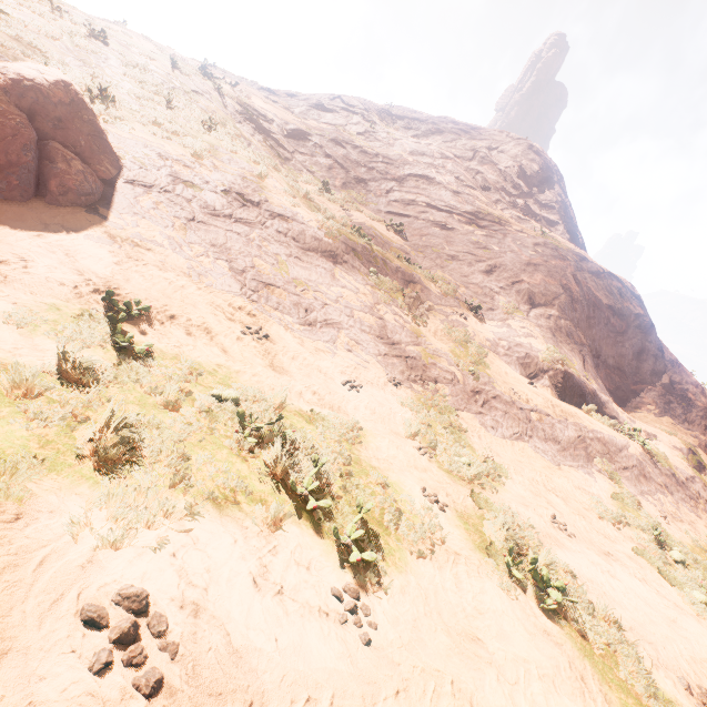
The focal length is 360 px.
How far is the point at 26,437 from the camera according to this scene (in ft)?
11.6

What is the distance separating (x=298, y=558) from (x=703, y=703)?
621 cm

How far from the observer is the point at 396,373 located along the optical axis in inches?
423

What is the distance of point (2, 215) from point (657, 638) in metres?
14.4

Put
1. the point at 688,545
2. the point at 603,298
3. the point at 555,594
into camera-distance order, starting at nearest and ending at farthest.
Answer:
1. the point at 555,594
2. the point at 688,545
3. the point at 603,298

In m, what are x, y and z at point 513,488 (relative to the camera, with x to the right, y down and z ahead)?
(3.85, 3.25, 8.54)

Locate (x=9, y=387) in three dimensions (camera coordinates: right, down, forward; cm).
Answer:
(-379, 38, 391)

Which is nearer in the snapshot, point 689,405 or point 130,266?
point 130,266

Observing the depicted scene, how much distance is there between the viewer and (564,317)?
19.3 m

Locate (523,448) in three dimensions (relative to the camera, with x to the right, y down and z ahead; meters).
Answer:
(5.22, 2.93, 10.91)

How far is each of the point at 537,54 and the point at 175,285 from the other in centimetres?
10008

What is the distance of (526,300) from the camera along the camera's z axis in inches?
733

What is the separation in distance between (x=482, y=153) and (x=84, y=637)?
3884cm

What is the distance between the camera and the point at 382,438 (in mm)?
7635

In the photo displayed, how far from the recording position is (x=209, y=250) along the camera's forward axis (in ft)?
32.8

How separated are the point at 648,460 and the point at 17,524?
18.2 metres

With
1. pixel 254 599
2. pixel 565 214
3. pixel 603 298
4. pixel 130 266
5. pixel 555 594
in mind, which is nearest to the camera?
pixel 254 599

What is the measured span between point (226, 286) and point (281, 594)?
789 cm

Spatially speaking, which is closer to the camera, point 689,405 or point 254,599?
point 254,599

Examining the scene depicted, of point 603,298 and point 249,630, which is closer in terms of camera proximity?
point 249,630

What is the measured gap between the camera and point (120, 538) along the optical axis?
2960 millimetres

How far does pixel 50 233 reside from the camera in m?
7.53

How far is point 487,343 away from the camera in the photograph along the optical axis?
14617 millimetres
